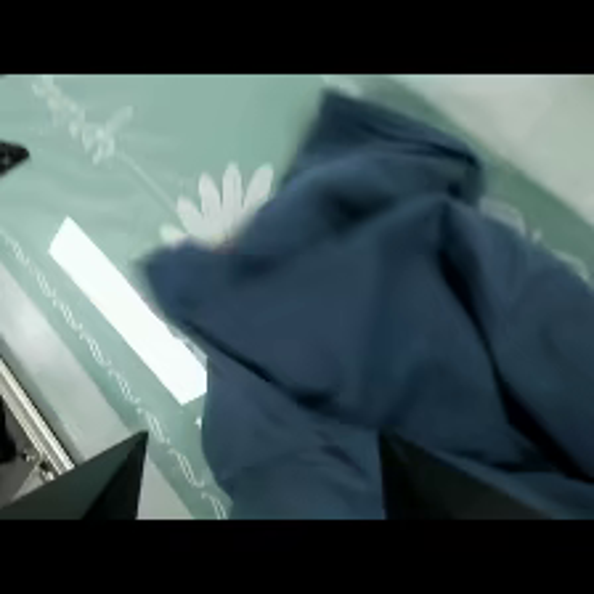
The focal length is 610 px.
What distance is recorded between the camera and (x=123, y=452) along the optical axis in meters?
0.173

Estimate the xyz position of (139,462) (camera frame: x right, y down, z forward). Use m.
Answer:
(-0.036, 0.040, 0.183)

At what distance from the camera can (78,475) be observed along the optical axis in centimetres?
15.5

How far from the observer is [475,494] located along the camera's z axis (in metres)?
0.144

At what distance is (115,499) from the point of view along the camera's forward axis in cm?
16.3

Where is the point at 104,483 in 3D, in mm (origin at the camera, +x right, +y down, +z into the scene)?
(-38, 39, 153)

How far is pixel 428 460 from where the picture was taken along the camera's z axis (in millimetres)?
169

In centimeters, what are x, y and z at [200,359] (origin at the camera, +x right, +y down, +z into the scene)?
(-3.7, 1.9, 39.2)

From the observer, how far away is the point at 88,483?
150 millimetres

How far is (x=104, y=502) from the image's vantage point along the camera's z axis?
0.506 feet

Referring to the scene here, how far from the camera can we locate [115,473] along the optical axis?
0.160 m

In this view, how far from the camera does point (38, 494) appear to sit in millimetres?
143
